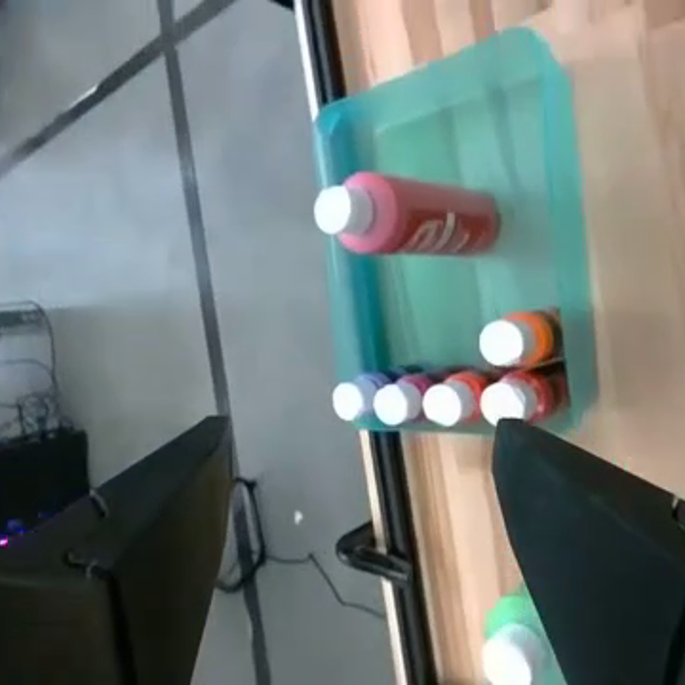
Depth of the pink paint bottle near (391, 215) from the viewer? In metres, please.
Around 0.361m.
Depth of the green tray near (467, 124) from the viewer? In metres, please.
Around 0.469m.
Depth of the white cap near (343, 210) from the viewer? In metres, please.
Around 0.351m.
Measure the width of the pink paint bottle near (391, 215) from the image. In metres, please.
Maybe 0.044m.
